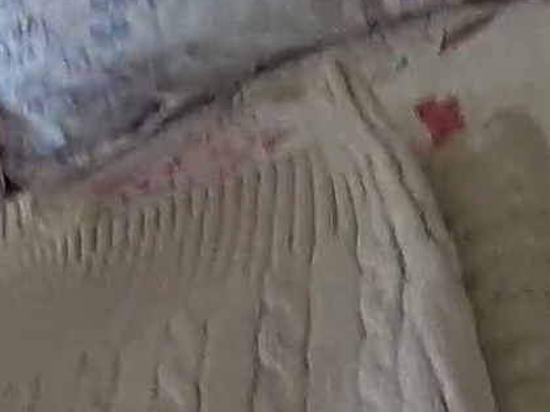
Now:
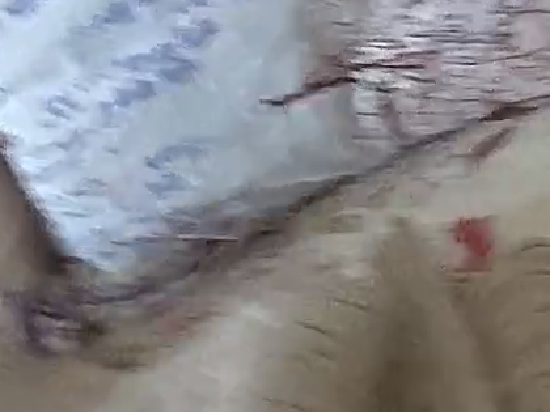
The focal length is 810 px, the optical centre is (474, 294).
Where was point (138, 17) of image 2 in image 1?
out of view
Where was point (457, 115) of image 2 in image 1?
out of view
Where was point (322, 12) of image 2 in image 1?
out of view
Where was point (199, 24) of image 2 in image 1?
out of view
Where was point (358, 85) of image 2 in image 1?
out of view
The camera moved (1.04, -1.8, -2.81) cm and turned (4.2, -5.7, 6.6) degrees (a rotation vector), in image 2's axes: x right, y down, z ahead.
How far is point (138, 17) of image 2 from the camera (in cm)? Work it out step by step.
Same point in image 1: out of view, so can't triangulate
Depth by eye: about 27.4 cm
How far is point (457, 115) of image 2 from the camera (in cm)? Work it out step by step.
Same point in image 1: out of view, so can't triangulate
Depth by eye: about 32.3 cm
